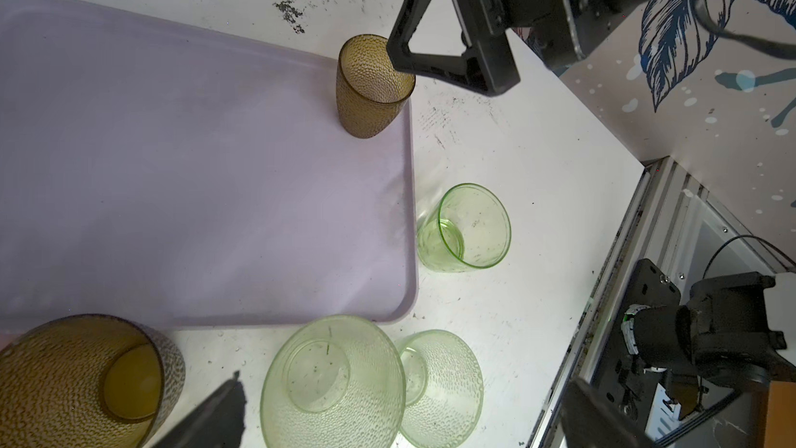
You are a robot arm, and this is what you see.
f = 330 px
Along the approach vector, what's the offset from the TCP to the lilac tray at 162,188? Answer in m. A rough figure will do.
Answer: The lilac tray at 162,188 is 0.20 meters ahead.
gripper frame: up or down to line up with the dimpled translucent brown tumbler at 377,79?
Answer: Move the gripper up.
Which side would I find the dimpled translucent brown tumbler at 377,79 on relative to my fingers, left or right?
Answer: Left, as far as I can tell.
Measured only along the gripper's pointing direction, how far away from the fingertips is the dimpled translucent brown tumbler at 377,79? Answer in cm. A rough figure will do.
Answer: Around 31 centimeters to go.
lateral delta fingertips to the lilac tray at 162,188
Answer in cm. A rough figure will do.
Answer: Something like 21 centimeters left.
